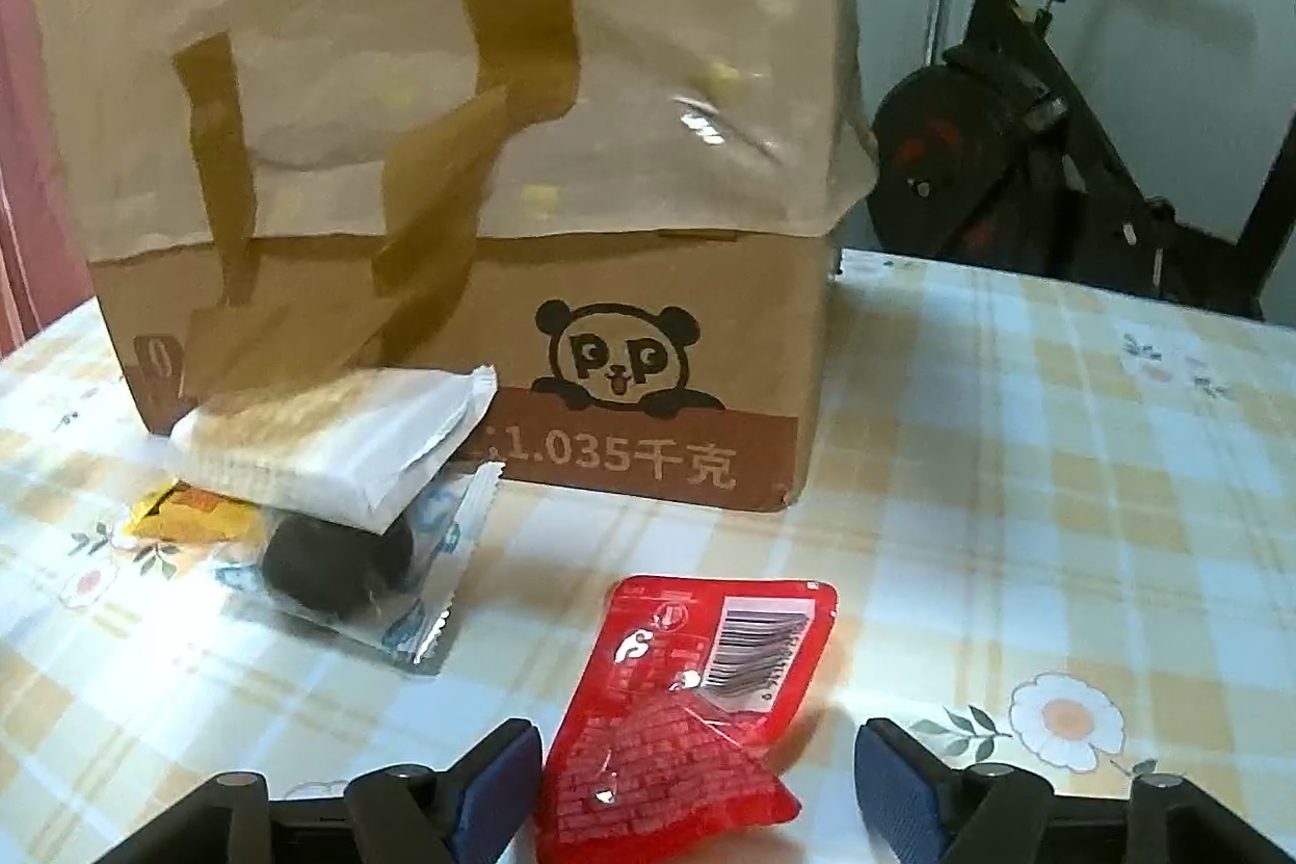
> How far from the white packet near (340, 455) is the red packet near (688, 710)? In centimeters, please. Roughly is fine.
11 cm.
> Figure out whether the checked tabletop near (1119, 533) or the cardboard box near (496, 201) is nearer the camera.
The cardboard box.
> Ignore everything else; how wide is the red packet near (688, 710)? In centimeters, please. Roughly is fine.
4 cm.
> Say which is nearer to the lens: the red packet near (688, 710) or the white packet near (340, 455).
The red packet.
